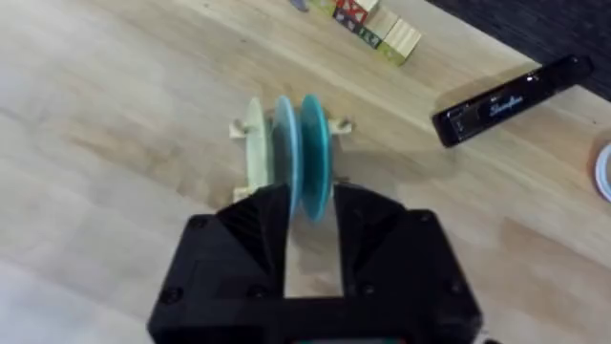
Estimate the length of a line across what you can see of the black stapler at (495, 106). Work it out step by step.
True size: about 17.9 cm
Opposite edges: (437, 133), (592, 64)
Size in the image = sqrt((592 - 437)^2 + (133 - 64)^2) = 170 px
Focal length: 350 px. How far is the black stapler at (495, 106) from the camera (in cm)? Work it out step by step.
Depth = focal length * true size / size in the image = 350 * 17.9 / 170 = 36.9 cm
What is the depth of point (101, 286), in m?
0.36
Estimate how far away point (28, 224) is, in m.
0.35
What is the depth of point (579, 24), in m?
1.37
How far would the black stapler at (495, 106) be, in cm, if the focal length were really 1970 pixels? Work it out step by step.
Depth = focal length * true size / size in the image = 1970 * 17.9 / 170 = 207.4 cm
